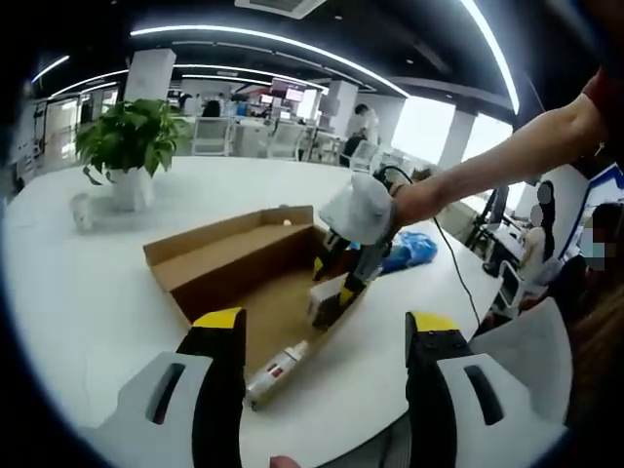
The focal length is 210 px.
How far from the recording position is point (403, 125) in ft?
17.258

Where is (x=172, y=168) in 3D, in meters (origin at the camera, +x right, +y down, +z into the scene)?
(-0.641, -0.250, 0.698)

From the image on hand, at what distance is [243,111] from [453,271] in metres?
5.843

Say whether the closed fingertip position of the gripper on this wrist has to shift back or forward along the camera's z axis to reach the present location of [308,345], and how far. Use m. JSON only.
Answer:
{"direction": "forward", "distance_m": 0.124}

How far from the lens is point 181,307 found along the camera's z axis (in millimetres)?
201

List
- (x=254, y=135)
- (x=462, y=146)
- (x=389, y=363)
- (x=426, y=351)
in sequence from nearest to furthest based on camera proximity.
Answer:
(x=426, y=351) < (x=389, y=363) < (x=254, y=135) < (x=462, y=146)

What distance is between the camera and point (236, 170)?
2.721ft

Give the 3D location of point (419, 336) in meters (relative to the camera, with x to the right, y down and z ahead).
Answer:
(0.046, 0.052, 0.079)

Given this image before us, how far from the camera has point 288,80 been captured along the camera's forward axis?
2804 mm

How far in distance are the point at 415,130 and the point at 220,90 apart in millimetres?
6072

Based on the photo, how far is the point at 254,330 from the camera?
26.4 cm

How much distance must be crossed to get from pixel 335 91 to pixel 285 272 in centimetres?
694.3

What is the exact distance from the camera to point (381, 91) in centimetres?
550.5

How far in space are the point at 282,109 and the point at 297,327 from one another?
3.737 meters

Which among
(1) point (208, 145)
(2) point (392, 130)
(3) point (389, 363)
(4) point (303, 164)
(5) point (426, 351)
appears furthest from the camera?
(2) point (392, 130)

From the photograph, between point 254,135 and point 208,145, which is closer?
point 208,145

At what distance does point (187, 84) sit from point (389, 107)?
643.9 cm

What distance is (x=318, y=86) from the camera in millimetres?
5734

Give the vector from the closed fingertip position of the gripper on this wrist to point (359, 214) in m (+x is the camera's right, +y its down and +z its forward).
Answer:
(0.043, -0.063, 0.091)

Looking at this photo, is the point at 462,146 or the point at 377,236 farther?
the point at 462,146

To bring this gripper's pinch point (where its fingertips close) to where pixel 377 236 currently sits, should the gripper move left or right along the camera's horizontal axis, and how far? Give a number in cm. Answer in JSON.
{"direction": "right", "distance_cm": 6.9}

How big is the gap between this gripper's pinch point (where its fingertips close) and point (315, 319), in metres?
0.185

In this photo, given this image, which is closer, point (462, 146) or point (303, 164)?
point (303, 164)

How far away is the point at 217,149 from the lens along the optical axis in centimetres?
225.0

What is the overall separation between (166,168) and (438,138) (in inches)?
229.14

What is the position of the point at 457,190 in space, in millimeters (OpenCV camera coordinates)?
(178, -46, 224)

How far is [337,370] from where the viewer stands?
0.240m
